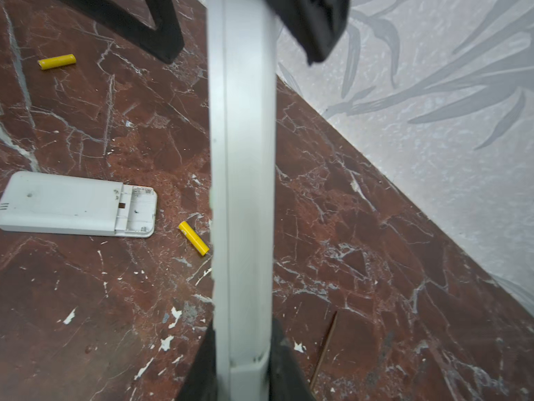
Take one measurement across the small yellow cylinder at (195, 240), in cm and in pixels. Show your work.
Actual span ≈ 4.3 cm
Endpoints: (180, 223), (206, 252)
Span in the image = √((206 - 180)² + (252 - 223)²) = 39 px
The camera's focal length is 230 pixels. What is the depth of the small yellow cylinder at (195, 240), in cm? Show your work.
Depth = focal length · actual span / span in the image = 230 · 4.3 / 39 = 25.4 cm
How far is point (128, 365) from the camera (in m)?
0.195
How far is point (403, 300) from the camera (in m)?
0.349
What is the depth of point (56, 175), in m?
0.247
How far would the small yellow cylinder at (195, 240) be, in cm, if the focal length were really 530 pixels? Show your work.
Depth = focal length · actual span / span in the image = 530 · 4.3 / 39 = 58.4 cm
